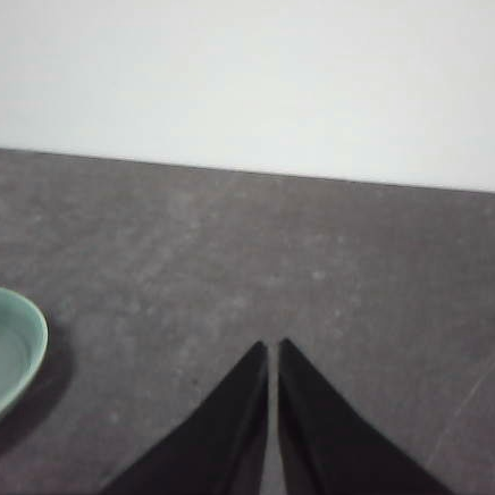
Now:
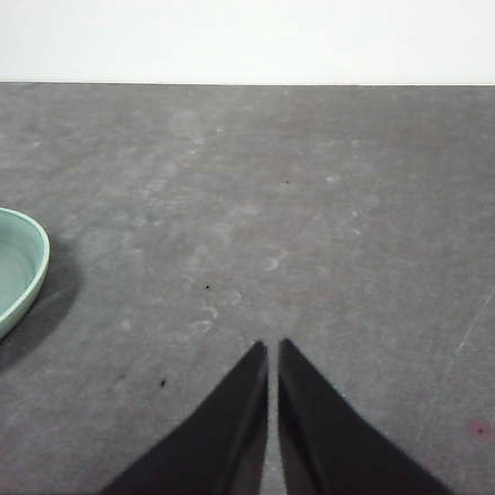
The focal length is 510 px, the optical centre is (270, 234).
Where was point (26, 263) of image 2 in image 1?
[23, 347]
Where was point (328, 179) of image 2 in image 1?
[315, 276]
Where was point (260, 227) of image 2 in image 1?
[248, 321]
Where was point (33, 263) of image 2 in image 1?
[30, 349]
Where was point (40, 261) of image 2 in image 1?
[37, 348]
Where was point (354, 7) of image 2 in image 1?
[346, 111]
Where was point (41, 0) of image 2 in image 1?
[56, 80]
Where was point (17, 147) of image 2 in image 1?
[19, 219]
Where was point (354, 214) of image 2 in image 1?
[337, 313]
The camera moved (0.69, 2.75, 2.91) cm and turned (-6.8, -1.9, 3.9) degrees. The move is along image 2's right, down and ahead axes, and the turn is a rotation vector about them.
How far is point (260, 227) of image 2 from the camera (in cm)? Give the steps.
Match in image 1: (248, 321)
Lens distortion: small
With the camera's turn undone = (248, 321) rotated by (6.8, 1.9, -3.9) degrees = (269, 260)
Shift in y = 260 - 227 = 33 px
Pixels from centre = 260 - 234 = 26 px
Depth = (focal length * move down - pixels from centre * move ahead) / shift = (510 * 2.75 - 26 * 2.91) / 33 = (1402.5 - 75.66) / 33 = 1326.84 / 33 = 40.2 cm
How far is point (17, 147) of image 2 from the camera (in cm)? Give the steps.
Match in image 1: (19, 219)
Lens distortion: small
With the camera's turn undone = (19, 219) rotated by (6.8, 1.9, -3.9) degrees = (35, 175)
Shift in y = 175 - 147 = 28 px
Pixels from centre = 175 - 234 = -59 px
Depth = (focal length * move down - pixels from centre * move ahead) / shift = (510 * 2.75 - (-59) * 2.91) / 28 = (1402.5 - (-171.69)) / 28 = 1574.19 / 28 = 56.2 cm
